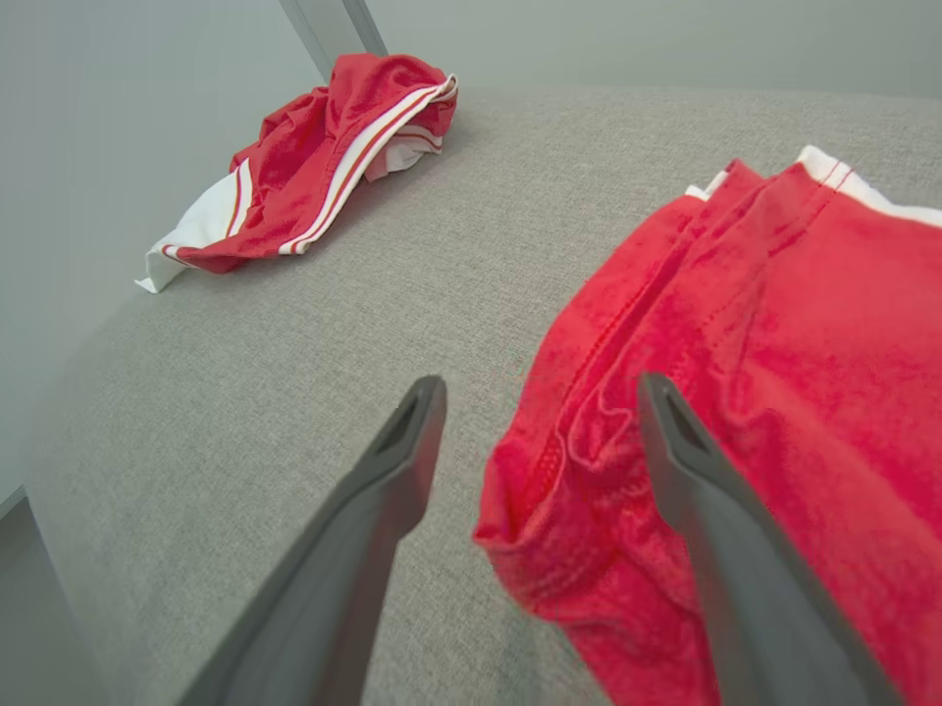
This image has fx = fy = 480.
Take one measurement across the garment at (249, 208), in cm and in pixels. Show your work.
Actual size ~ 27.3 cm
Opposite edges: (143, 288), (436, 69)
Size in pixels = sqrt((436 - 143)**2 + (288 - 69)**2) = 366 px
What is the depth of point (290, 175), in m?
0.369
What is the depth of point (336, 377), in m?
0.236
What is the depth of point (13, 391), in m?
0.616
